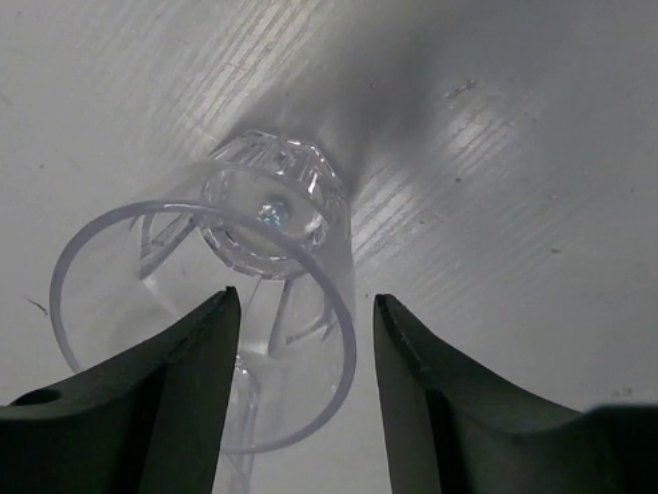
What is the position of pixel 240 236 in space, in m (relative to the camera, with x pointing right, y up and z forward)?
(-0.038, 0.004, 0.228)

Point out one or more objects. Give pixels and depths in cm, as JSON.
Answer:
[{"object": "tipped tumbler", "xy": [266, 204], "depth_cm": 21.8}]

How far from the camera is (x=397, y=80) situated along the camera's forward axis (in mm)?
190

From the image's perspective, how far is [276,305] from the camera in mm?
244

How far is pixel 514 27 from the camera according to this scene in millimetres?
177

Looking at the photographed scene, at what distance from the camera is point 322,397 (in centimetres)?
26.8

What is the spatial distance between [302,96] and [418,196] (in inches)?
2.37

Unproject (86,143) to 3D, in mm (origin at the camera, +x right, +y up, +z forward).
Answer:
(-102, 43, 217)

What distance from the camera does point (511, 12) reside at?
17.5 centimetres

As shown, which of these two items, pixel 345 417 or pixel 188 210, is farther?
pixel 345 417

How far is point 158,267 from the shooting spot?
0.792 ft

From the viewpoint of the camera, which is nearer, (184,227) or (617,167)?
(617,167)

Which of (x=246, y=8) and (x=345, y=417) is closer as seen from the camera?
(x=246, y=8)

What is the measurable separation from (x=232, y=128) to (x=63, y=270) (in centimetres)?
11.6

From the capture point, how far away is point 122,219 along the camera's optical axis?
232 millimetres

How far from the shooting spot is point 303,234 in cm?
22.2

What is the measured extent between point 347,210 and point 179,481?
139mm

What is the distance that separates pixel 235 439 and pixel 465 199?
18.5 centimetres
